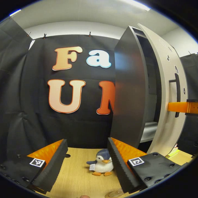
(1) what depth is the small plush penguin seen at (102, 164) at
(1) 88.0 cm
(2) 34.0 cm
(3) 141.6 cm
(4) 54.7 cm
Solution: 2
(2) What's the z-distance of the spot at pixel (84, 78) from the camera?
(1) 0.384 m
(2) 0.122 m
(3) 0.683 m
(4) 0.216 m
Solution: 3
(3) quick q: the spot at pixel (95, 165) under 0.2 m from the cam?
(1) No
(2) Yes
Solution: 1
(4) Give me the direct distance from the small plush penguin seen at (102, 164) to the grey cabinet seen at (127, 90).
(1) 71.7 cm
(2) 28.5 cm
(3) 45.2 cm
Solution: 3
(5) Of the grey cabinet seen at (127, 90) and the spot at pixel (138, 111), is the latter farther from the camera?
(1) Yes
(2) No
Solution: 2
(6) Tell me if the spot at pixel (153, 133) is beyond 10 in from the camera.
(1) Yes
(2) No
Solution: 1
